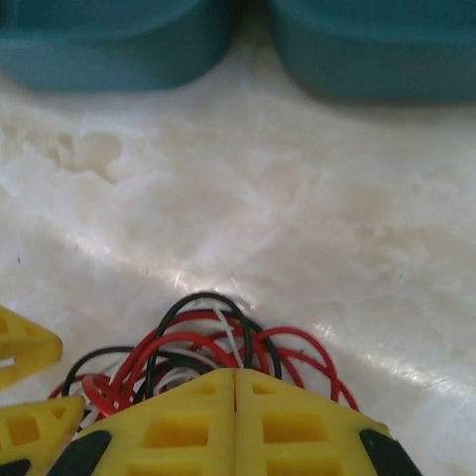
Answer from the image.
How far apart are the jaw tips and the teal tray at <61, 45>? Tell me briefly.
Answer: The gap from the gripper tips to the teal tray at <61, 45> is around 14.5 cm.
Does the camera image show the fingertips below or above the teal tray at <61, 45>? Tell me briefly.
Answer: In the camera image, the fingertips are below the teal tray at <61, 45>.
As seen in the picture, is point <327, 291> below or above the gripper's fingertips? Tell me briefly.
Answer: Point <327, 291> appears above the gripper's fingertips in the picture.
